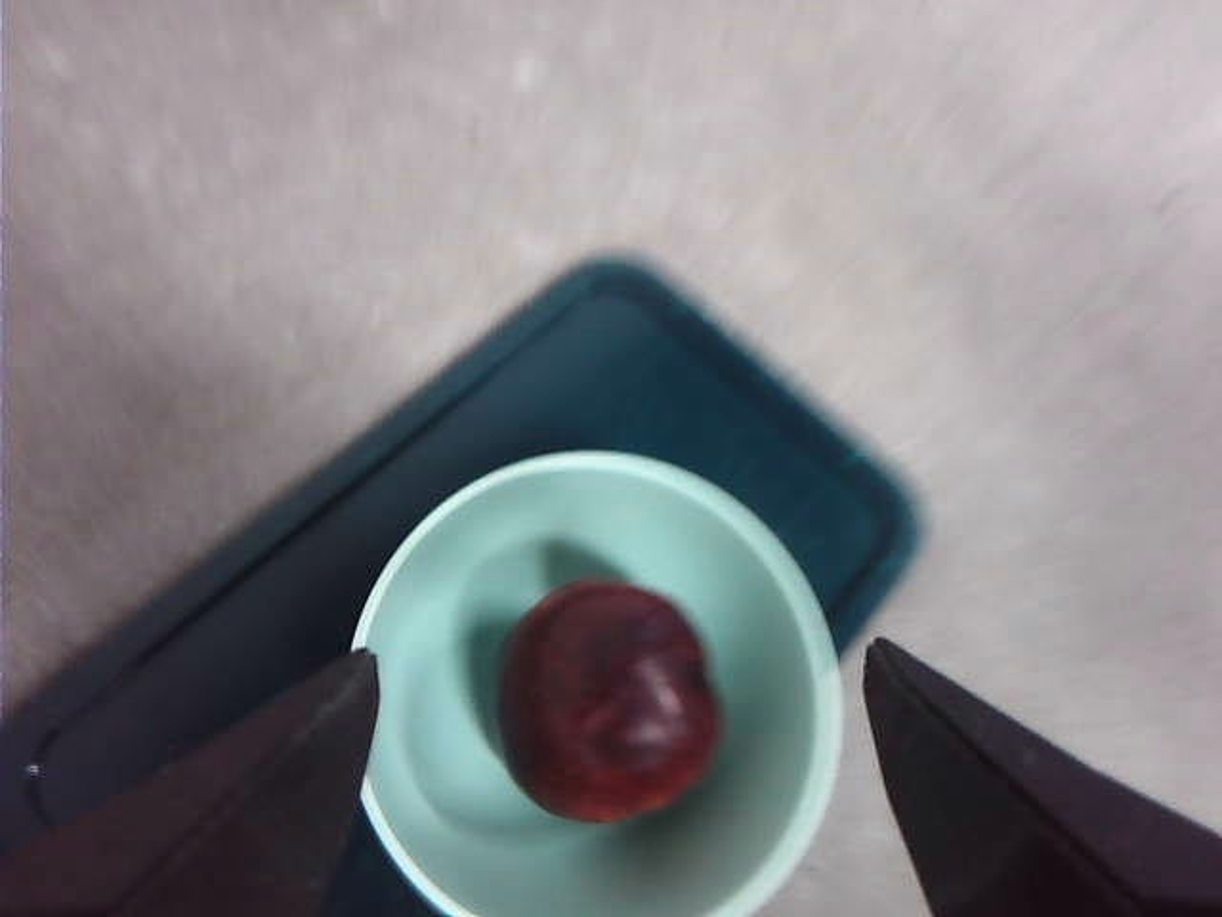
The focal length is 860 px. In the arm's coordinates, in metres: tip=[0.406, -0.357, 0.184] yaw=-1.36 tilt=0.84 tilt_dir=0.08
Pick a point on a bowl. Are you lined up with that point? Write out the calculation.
Bowl: pixel (428, 575)
Going straight down, the gripper lands at: (574, 767)
Error right in the image ≈ -0.041 m
Error up in the image ≈ 0.050 m
Image right, in the arm's axes = (cos(yaw), sin(yaw)) = (cos(-1.36), sin(-1.36)) = (0.209, -0.978)
Image up, in the arm's axes = (-sin(yaw), cos(yaw)) = (0.978, 0.209)
Move = error right × image right + error up × image up = -0.041 × (0.209, -0.978) + 0.050 × (0.978, 0.209) = (0.040, 0.051) m
Target = tip + move = (0.406, -0.357) + (0.040, 0.051) = (0.446, -0.306) m
Length of the move = √(0.040² + 0.051²) = 0.065 m
Lined up (within 0.02 m)? 0.065 ≥ 0.02, so no
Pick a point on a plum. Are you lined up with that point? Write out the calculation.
Plum: pixel (606, 700)
Going straight down, the gripper lands at: (574, 767)
Error right in the image ≈ 0.006 m
Error up in the image ≈ 0.014 m
Image right, in the arm's axes = (cos(yaw), sin(yaw)) = (cos(-1.36), sin(-1.36)) = (0.209, -0.978)
Image up, in the arm's axes = (-sin(yaw), cos(yaw)) = (0.978, 0.209)
Move = error right × image right + error up × image up = 0.006 × (0.209, -0.978) + 0.014 × (0.978, 0.209) = (0.015, -0.003) m
Target = tip + move = (0.406, -0.357) + (0.015, -0.003) = (0.421, -0.360) m
Length of the move = √(0.015² + (-0.003)²) = 0.015 m
Lined up (within 0.02 m)? 0.015 < 0.02, so yes
